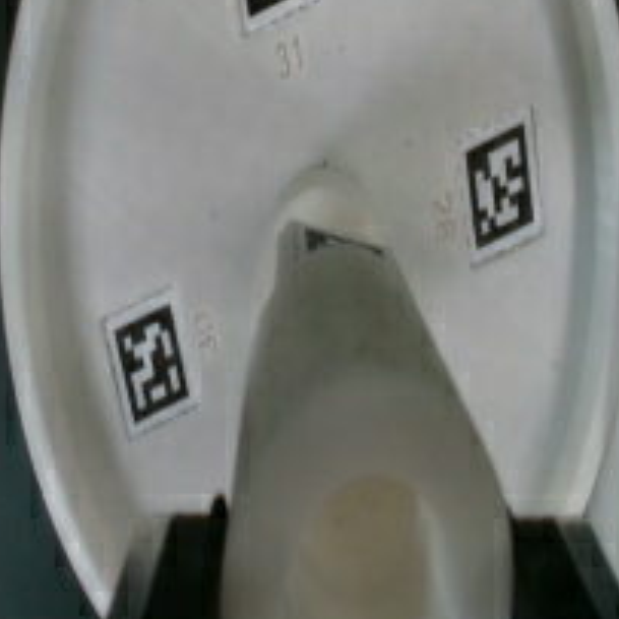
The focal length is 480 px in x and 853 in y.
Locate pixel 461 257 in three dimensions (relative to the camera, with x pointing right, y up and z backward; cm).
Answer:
(5.2, 1.0, -16.4)

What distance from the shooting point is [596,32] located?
141mm

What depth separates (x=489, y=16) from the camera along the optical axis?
0.151m

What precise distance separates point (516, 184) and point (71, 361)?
155mm

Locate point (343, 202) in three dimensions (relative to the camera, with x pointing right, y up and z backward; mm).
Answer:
(11, 20, -158)

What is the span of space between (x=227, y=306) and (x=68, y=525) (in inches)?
2.61

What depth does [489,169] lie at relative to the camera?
0.521 ft

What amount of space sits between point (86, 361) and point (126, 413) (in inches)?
0.65

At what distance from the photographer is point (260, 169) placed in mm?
159

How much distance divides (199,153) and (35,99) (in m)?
0.051

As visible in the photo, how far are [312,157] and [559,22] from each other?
0.082m

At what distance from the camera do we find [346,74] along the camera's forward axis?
155 mm

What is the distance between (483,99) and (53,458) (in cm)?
15.6

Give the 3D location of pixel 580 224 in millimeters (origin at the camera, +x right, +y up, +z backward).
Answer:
(92, 16, -160)

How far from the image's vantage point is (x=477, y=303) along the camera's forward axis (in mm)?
166

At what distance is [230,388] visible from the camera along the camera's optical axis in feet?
0.561

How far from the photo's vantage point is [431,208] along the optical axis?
0.528 feet

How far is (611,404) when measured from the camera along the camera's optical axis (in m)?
0.159
